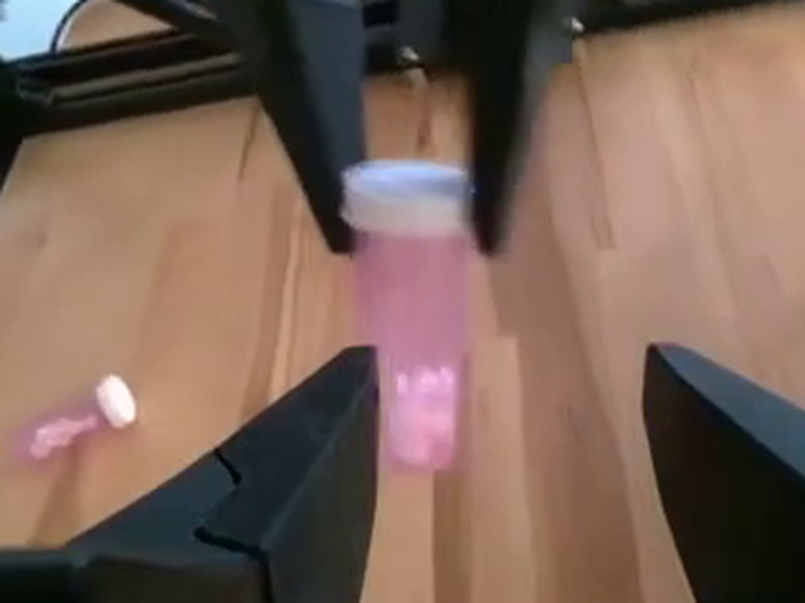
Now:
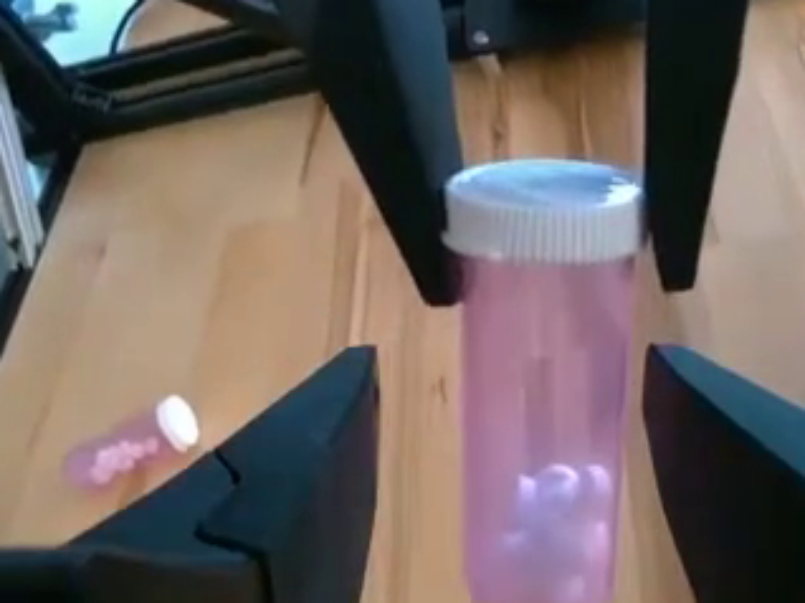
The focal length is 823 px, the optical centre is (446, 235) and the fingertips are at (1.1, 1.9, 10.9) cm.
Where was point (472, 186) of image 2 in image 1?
[368, 183]
